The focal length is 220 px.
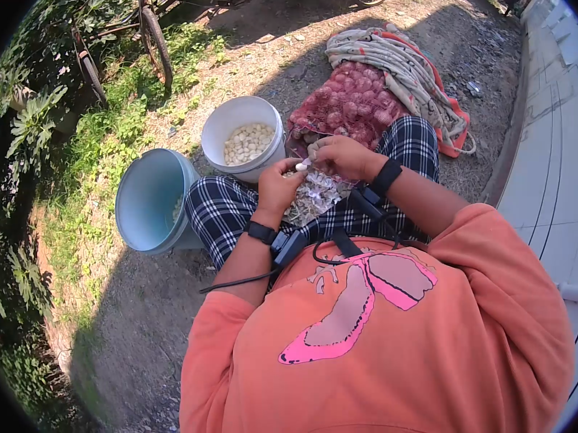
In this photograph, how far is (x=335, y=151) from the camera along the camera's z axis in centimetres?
33.8

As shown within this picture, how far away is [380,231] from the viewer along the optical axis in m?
0.40

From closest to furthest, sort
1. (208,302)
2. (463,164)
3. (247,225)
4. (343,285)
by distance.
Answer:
(343,285), (208,302), (247,225), (463,164)

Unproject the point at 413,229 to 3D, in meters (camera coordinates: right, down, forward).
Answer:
(0.229, 0.025, 0.366)

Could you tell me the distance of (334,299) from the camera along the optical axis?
0.756ft

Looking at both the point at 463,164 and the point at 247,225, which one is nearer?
the point at 247,225

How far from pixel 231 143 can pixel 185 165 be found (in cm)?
28.9

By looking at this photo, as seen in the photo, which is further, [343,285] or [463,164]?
[463,164]

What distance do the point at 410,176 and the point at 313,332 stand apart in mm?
254

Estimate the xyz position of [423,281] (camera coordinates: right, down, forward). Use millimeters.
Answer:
(126, 62, 176)

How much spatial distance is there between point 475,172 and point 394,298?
0.92m

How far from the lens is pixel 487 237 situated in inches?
7.42

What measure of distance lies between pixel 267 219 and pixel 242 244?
0.189 feet

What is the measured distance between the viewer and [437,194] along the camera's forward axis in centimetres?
28.0

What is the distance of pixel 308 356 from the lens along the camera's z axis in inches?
6.84

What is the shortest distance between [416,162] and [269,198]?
29.0cm

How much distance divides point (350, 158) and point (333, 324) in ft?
0.80

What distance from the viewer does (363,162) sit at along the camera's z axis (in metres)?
0.33

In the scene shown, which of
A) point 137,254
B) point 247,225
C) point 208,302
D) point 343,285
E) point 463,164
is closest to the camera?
point 343,285

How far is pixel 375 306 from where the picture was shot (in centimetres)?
19.0

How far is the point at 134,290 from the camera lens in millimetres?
856

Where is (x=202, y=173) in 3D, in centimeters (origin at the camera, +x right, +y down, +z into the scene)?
(-37.7, -18.5, 90.9)

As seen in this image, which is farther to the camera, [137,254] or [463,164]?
[137,254]
